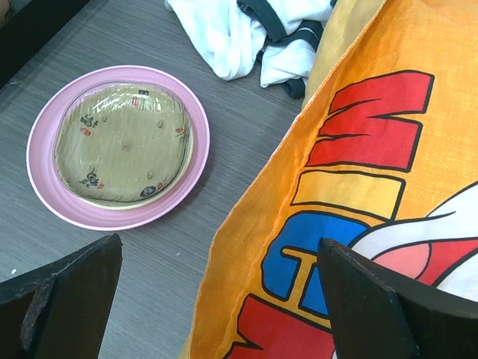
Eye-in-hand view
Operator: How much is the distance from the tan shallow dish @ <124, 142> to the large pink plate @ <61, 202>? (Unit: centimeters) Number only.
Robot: 9.5
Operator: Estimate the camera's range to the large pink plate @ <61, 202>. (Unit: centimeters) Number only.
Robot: 34.7
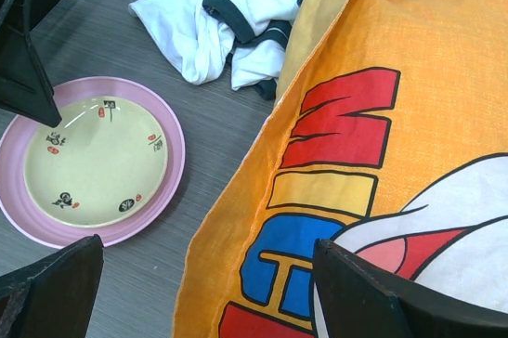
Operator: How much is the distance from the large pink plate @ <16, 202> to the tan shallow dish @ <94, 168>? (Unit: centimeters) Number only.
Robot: 8.4
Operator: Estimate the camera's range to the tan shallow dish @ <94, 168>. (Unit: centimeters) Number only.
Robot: 38.8
